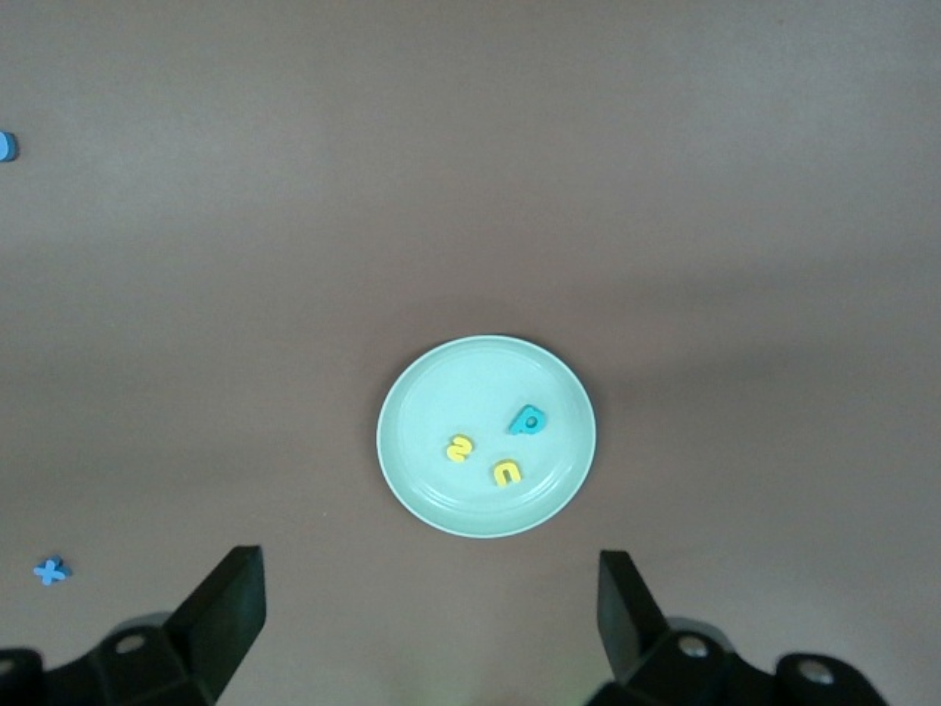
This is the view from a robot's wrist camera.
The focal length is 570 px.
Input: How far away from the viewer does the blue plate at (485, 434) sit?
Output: 53.6 cm
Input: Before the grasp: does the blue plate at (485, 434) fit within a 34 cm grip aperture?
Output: Yes
